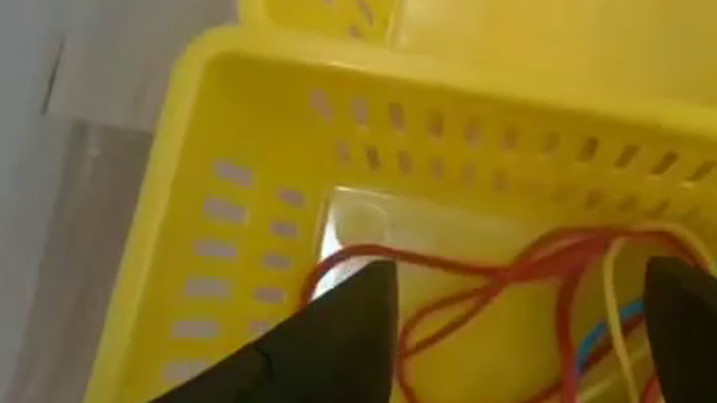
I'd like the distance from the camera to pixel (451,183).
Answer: approximately 146 mm
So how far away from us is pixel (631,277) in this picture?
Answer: approximately 145 mm
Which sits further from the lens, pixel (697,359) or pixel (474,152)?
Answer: pixel (474,152)
